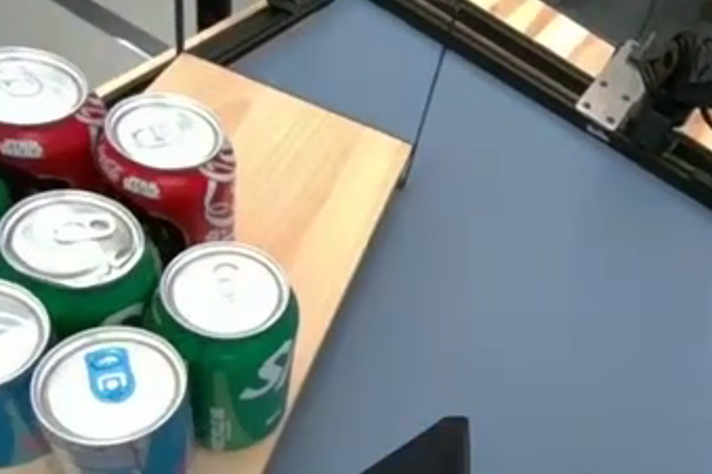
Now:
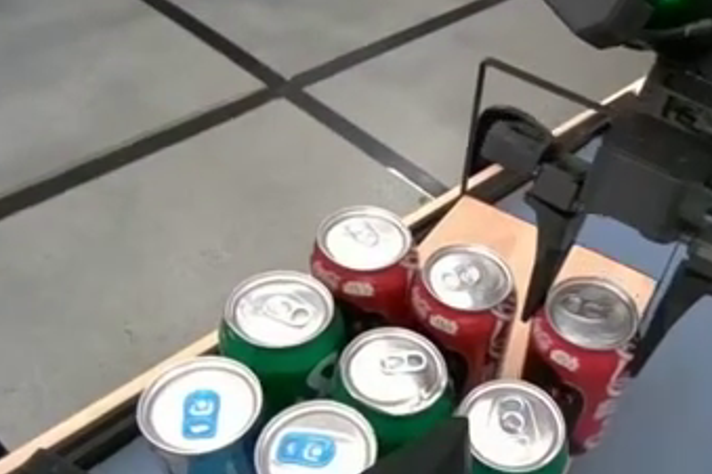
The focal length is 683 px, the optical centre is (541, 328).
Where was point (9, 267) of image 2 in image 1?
out of view
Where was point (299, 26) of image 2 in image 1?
out of view
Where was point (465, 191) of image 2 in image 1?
[183, 49]
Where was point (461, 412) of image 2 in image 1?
[166, 280]
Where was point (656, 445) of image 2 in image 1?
[419, 312]
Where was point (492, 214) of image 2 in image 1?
[220, 75]
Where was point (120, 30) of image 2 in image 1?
out of view
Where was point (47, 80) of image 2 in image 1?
out of view
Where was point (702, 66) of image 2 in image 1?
out of view
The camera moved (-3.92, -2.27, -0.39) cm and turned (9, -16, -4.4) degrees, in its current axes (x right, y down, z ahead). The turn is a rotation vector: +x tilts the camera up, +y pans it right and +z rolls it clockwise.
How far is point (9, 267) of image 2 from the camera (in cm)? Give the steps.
In image 1: out of view, so can't triangulate
Estimated depth ≈ 150.3 cm
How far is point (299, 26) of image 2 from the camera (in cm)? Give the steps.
In image 1: out of view, so can't triangulate
Estimated depth ≈ 227.2 cm
